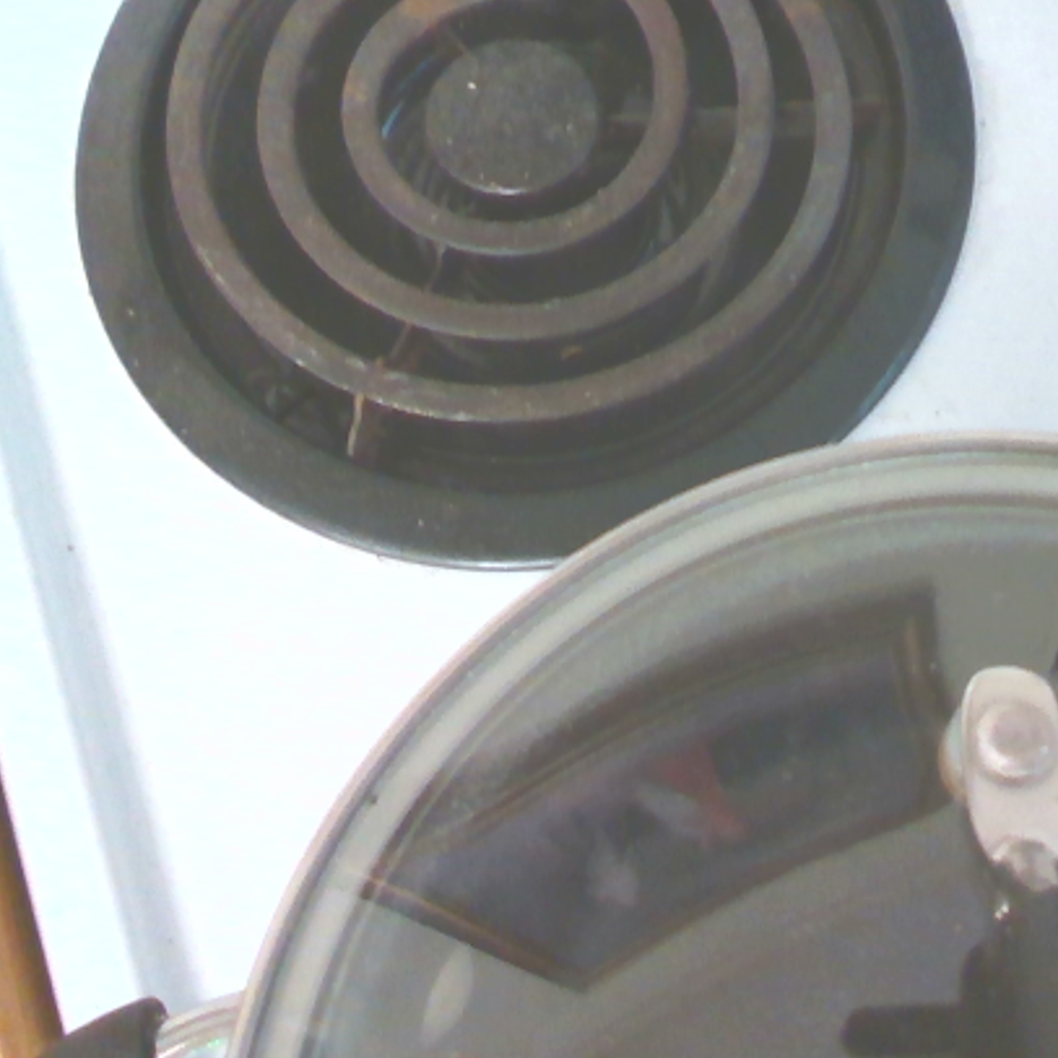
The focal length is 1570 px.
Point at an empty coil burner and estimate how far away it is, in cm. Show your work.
Pixel: (521, 167)
Edge pixels: (81, 200), (968, 200)
Size in pixels = 968 - 81 = 887 px
Physical size ≈ 17.7 cm
Distance = focal length * physical size / size in pixels = 1570 * 17.7 / 887 = 31.3 cm
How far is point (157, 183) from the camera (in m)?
0.32
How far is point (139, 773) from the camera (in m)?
0.29
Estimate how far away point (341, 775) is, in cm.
29.5
